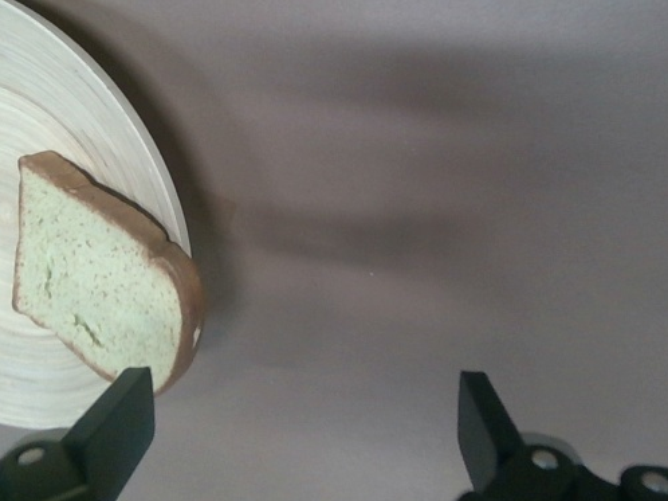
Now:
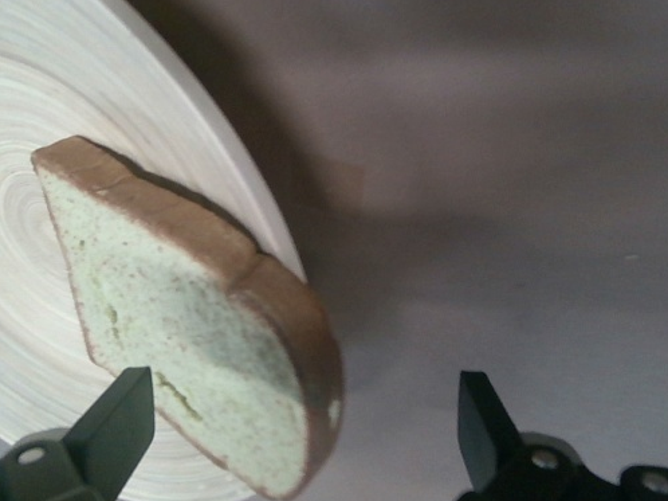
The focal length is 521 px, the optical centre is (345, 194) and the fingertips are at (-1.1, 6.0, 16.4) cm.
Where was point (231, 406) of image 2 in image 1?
[130, 333]
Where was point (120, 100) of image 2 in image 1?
[95, 138]
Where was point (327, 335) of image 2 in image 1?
[200, 291]
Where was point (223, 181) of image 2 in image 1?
[154, 197]
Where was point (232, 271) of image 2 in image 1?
[154, 247]
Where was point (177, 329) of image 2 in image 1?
[104, 282]
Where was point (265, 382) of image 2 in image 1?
[159, 313]
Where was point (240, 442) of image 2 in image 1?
[130, 358]
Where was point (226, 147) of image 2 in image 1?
[162, 180]
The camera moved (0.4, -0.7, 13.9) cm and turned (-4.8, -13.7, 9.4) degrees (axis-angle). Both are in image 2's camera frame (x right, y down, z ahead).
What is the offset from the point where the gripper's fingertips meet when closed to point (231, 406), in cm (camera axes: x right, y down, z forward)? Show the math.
Same point in image 1: (130, 333)
Lens distortion: small
With the camera's turn undone = (130, 333) rotated by (4.8, 13.7, -9.4) degrees = (287, 301)
Parallax in y = 301 - 406 = -105 px
Pixels from centre = 301 - 194 = 107 px
Depth = (focal length * move down - pixels from centre * move ahead) / parallax = (521 * (-0.7) - 107 * 13.9) / (-105) = (-364.7 - 1487.3) / (-105) = -1852 / (-105) = 17.6 cm
Right of the camera = (x - centre x) * depth / focal length = (231 - 345) * 17.6 / 521 = -3.9 cm
Down from the camera = (y - centre y) * depth / focal length = (406 - 194) * 17.6 / 521 = 7.2 cm
Offset = (right, down, depth) - fingertips = (-3.9, 7.2, 17.6) - (-1.1, 6.0, 16.4) = (-2.8, 1.2, 1.2) cm
Between the fingers? maybe
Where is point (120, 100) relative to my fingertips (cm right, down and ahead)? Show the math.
Same point in image 1: (95, 138)
Lens distortion: small
With the camera's turn undone = (95, 138) rotated by (4.8, 13.7, -9.4) degrees = (224, 129)
Parallax in x = 224 - 120 = 104 px
Pixels from centre = 224 - 345 = -121 px
Depth = (focal length * move right - pixels from centre * move ahead) / parallax = (521 * 0.4 - (-121) * 13.9) / 104 = (208.4 - (-1681.9)) / 104 = 1890.3 / 104 = 18.2 cm
Right of the camera = (x - centre x) * depth / focal length = (120 - 345) * 18.2 / 521 = -7.9 cm
Down from the camera = (y - centre y) * depth / focal length = (100 - 194) * 18.2 / 521 = -3.3 cm
Offset = (right, down, depth) - fingertips = (-7.9, -3.3, 18.2) - (-1.1, 6.0, 16.4) = (-6.8, -9.3, 1.8) cm
Between the fingers? no
